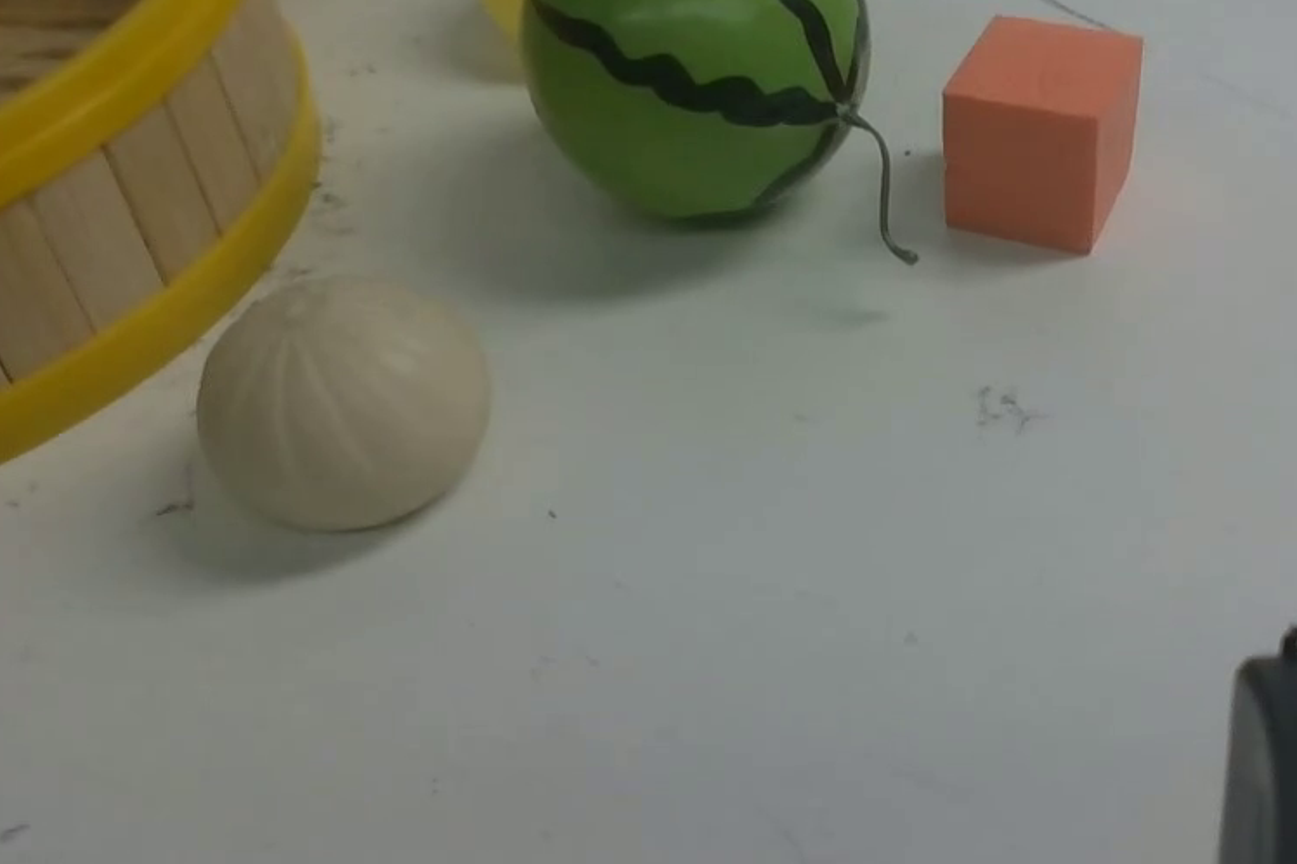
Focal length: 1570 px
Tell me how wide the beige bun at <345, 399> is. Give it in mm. About 52 millimeters across.
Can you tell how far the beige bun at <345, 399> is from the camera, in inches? Its depth is about 11.1 inches.
